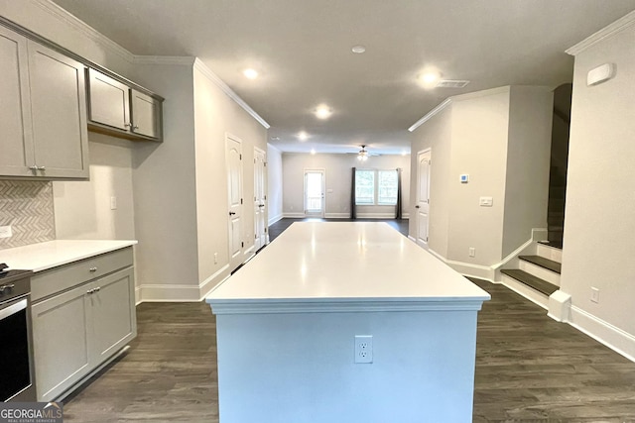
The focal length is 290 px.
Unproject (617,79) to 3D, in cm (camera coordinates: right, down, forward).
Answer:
(248, -109, 244)

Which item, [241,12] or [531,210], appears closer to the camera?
[241,12]

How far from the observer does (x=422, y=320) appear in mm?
1155

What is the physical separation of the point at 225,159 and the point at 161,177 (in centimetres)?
102

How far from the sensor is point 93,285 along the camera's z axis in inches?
76.4

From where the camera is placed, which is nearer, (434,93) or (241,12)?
(241,12)

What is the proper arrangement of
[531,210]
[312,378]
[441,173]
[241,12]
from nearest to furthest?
[312,378] → [241,12] → [531,210] → [441,173]

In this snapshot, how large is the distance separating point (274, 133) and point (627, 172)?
6352mm

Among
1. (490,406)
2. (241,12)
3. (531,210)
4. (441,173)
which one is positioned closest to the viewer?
(490,406)

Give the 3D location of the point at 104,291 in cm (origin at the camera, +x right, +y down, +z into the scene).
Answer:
(-147, 55, 203)

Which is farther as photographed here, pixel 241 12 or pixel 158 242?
pixel 158 242

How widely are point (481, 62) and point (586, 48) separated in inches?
33.4

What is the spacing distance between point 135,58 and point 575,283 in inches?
196

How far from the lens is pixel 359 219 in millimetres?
11344

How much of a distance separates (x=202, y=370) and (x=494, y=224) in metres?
3.94

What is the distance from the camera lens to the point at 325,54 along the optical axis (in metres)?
2.95

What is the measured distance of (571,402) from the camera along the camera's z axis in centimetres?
183

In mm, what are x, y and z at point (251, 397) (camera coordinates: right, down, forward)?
(-258, 730, 1154)

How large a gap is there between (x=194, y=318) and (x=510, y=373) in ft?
9.03

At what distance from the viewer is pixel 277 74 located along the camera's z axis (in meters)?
3.48

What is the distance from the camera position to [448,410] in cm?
118

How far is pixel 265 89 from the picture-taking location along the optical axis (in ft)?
13.2

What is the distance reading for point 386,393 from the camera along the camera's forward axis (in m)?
1.17
